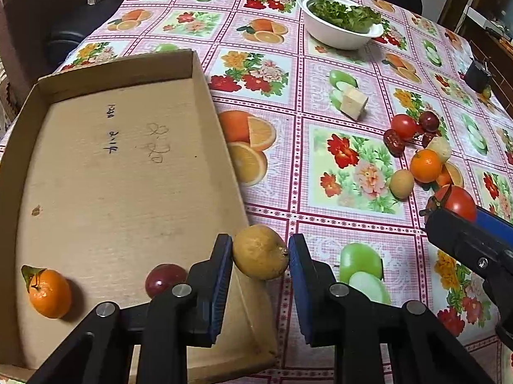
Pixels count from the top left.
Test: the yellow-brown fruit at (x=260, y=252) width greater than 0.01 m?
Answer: Yes
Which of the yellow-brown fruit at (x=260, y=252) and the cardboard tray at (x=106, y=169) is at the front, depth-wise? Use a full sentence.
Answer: Of the yellow-brown fruit at (x=260, y=252) and the cardboard tray at (x=106, y=169), the shallower in depth is the yellow-brown fruit.
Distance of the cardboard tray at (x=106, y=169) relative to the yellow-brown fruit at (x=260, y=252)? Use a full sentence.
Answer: The yellow-brown fruit at (x=260, y=252) and the cardboard tray at (x=106, y=169) sit about 167 mm from each other.
